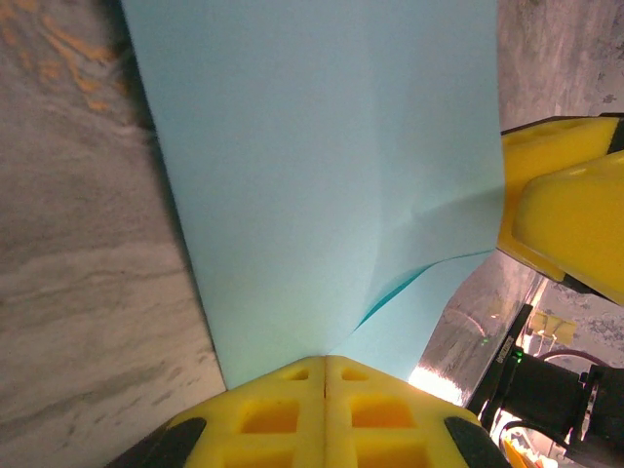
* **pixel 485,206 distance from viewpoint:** 115 mm
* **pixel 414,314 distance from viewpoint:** 127 mm
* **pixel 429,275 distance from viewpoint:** 122 mm
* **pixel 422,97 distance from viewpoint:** 91 mm
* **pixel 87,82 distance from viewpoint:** 42 mm
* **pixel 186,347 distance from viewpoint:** 62 mm
